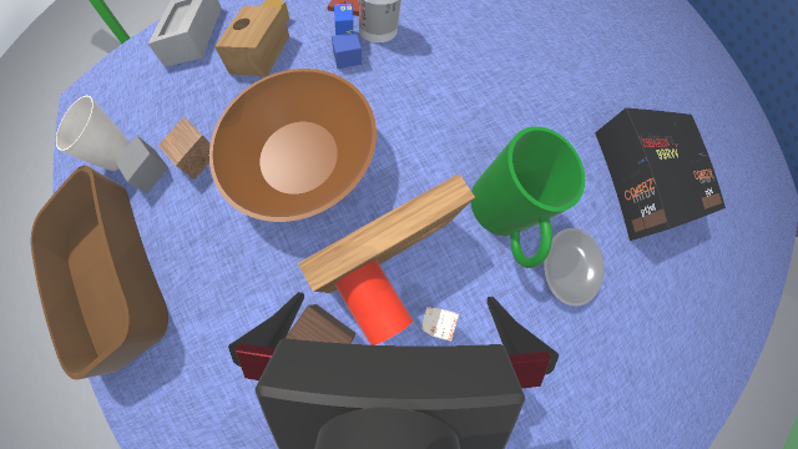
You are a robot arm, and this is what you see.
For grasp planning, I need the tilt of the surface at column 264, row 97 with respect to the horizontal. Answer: 53°
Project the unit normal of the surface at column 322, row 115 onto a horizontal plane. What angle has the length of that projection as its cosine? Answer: 44°
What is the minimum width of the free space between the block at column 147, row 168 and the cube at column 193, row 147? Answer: 14 mm
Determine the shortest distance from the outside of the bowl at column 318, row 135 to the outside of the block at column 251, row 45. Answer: 48 mm
